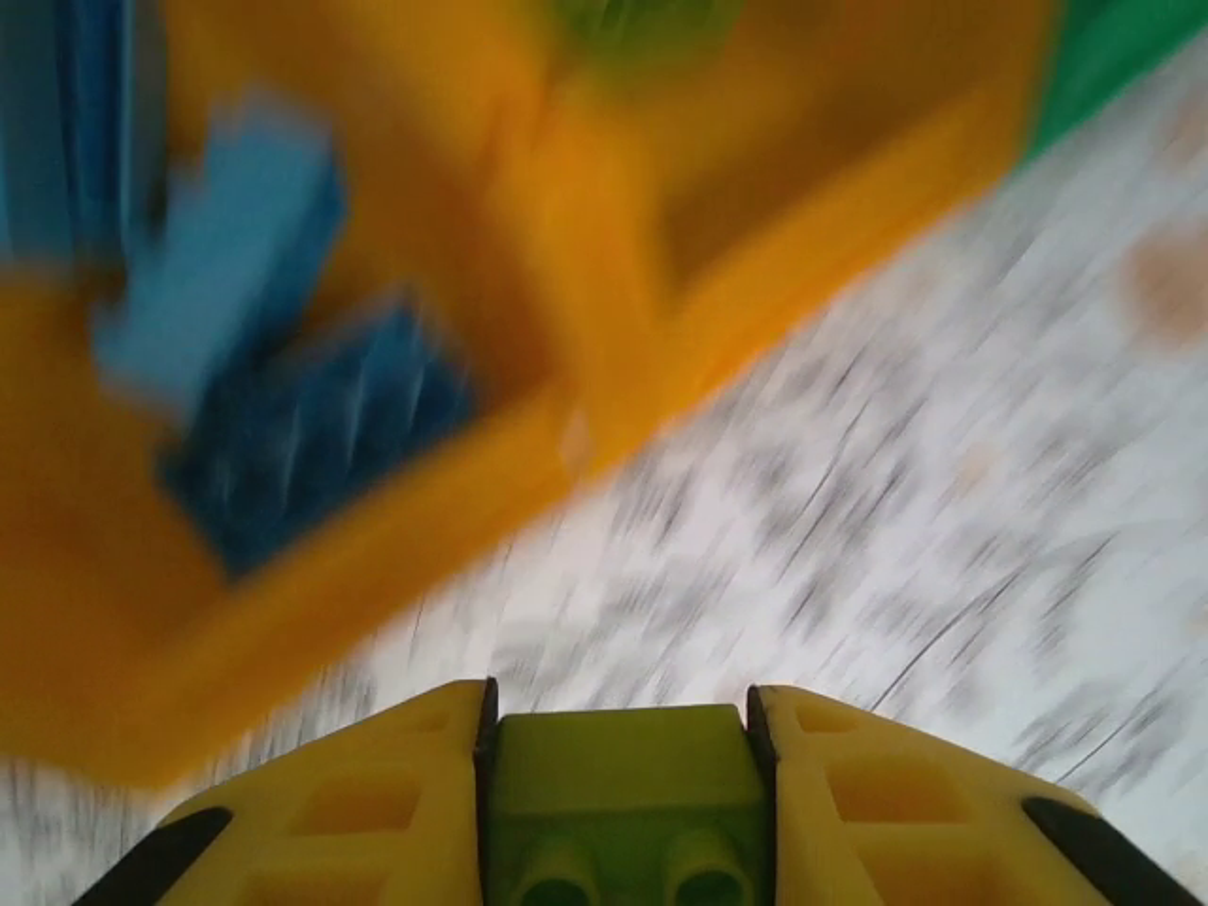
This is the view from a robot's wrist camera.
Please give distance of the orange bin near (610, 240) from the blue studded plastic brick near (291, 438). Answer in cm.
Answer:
From the orange bin near (610, 240) to the blue studded plastic brick near (291, 438) it is 8.1 cm.
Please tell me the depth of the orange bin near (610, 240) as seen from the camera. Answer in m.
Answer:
The camera is separated from the orange bin near (610, 240) by 0.121 m.
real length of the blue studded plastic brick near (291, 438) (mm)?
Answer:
Along its longest axis, the blue studded plastic brick near (291, 438) measures 60 mm.
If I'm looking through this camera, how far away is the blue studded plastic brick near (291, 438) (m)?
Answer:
From the lens, the blue studded plastic brick near (291, 438) is about 0.153 m away.
